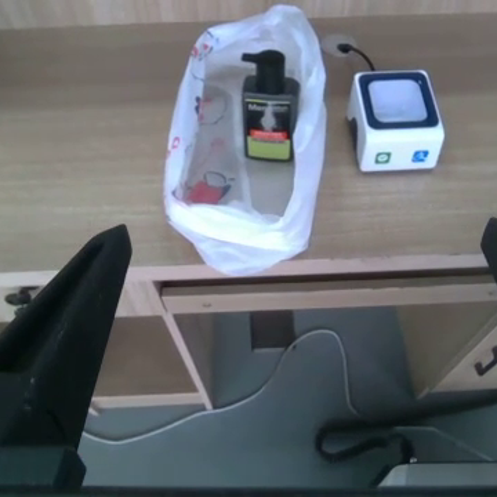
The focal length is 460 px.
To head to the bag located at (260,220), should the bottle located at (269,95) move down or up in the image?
down
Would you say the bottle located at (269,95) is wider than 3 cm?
yes
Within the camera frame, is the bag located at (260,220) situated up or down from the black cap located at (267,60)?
down
